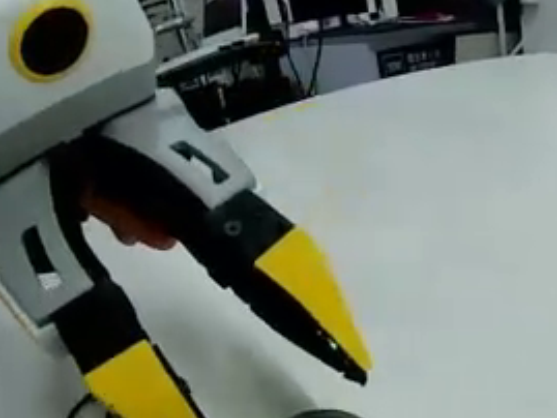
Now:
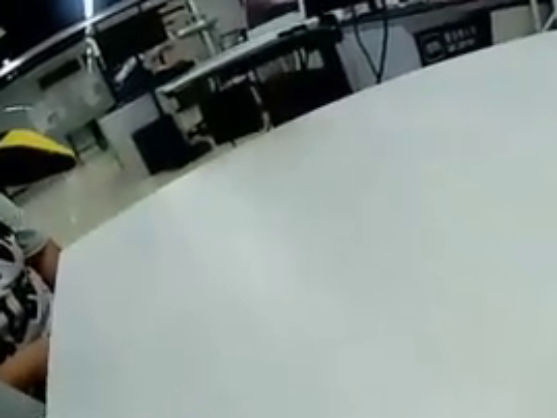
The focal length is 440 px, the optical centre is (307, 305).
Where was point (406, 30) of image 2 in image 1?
[370, 47]
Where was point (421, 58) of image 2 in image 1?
[380, 75]
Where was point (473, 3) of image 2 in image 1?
[439, 26]
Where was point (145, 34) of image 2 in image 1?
hidden
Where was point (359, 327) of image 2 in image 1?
[188, 299]
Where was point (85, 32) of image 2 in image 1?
hidden
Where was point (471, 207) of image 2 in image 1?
[314, 212]
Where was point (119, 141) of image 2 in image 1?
hidden
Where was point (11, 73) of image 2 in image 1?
out of view
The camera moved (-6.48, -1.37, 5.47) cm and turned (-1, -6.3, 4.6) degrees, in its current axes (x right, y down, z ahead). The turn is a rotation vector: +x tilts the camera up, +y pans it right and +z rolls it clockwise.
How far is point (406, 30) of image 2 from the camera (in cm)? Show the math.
Match in image 1: (370, 47)
Lens distortion: too large to triangulate
Depth ≈ 167.2 cm
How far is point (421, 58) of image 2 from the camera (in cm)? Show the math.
Match in image 1: (380, 75)
Lens distortion: too large to triangulate
Depth ≈ 178.5 cm
